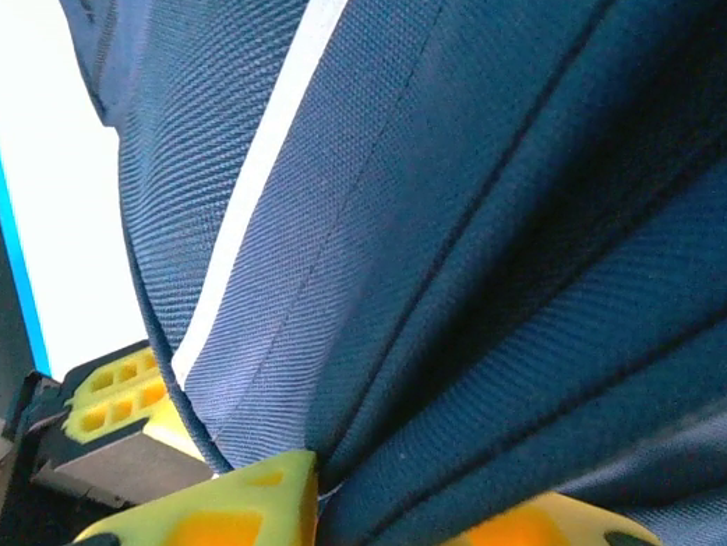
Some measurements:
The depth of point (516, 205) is 66 mm.
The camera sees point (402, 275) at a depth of 83 mm.
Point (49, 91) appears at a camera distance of 454 mm.
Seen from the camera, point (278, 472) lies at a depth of 80 mm.
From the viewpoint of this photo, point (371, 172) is 90 mm away.
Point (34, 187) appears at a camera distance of 514 mm.
